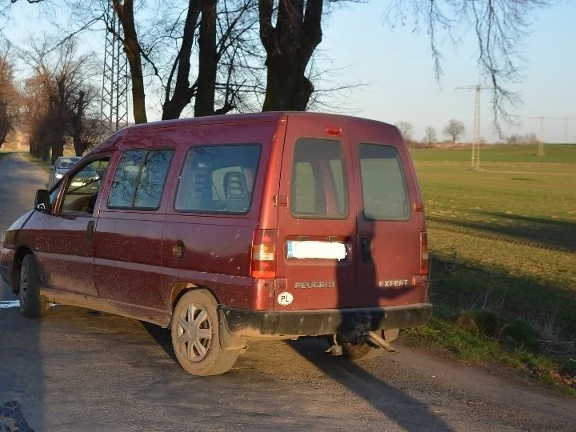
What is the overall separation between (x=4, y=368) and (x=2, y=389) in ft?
2.02

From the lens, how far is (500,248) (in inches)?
858

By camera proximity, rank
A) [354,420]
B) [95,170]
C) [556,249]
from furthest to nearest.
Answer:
1. [556,249]
2. [95,170]
3. [354,420]

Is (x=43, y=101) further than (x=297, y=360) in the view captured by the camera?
Yes

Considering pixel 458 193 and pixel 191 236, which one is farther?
pixel 458 193

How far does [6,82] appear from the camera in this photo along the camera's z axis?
70.5 m

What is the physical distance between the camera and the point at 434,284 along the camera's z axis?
1353 centimetres

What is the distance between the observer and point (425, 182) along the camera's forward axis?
66631 millimetres

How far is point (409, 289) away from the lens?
6.70m

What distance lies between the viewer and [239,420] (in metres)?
5.34

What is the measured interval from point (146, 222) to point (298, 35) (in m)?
5.90

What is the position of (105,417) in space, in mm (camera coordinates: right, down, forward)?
(-1201, 1322, 5304)

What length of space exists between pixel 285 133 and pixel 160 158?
5.04ft

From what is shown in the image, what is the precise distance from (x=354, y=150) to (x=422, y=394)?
195cm

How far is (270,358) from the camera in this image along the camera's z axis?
283 inches

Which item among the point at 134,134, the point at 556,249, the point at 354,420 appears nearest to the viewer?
the point at 354,420

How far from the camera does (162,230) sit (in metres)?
6.76

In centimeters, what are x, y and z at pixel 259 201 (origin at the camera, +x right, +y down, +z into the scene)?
(-21, -11, 594)

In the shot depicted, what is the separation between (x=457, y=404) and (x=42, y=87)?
76.7 m

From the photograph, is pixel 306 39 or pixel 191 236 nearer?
pixel 191 236

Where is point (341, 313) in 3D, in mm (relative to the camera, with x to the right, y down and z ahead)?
(409, 746, 6199)

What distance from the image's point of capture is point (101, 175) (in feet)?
26.5

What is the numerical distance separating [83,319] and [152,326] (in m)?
0.81
